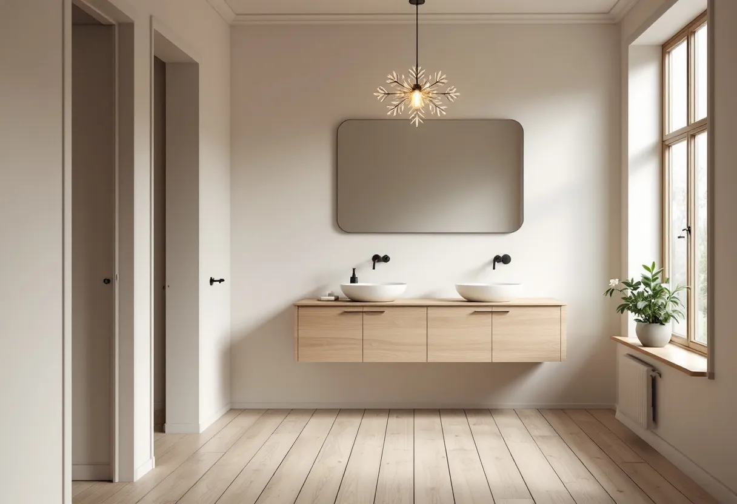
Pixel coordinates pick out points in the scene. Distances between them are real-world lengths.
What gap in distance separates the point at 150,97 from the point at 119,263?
0.91 m

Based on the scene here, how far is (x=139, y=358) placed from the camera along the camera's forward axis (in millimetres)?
3260

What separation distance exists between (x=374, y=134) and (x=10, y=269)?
9.69ft

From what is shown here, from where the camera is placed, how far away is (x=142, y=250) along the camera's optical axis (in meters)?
3.27

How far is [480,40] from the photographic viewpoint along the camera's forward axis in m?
4.71

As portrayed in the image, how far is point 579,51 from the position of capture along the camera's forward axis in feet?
15.4

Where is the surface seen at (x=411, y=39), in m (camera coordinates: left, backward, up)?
(-0.32, -4.72, 1.58)

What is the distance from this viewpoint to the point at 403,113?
186 inches

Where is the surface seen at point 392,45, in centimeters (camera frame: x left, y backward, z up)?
(-18, -473, 153)

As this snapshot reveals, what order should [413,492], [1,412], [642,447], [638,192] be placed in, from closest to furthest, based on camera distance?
1. [1,412]
2. [413,492]
3. [642,447]
4. [638,192]

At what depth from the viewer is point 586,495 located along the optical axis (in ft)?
9.80

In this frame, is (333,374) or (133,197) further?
(333,374)

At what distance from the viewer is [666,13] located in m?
3.76

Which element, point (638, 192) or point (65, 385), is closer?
point (65, 385)

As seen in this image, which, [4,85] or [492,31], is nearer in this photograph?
[4,85]

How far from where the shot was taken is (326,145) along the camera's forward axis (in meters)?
4.74

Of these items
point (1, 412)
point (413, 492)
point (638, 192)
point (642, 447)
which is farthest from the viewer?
point (638, 192)

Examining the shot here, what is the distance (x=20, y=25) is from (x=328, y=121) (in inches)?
105

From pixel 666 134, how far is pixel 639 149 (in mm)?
203

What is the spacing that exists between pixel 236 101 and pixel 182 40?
0.98 m

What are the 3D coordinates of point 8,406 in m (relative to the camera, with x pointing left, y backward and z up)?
(1.25, -2.21, -0.53)

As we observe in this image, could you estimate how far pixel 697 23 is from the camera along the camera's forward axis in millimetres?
3787

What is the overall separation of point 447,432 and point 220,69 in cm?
295
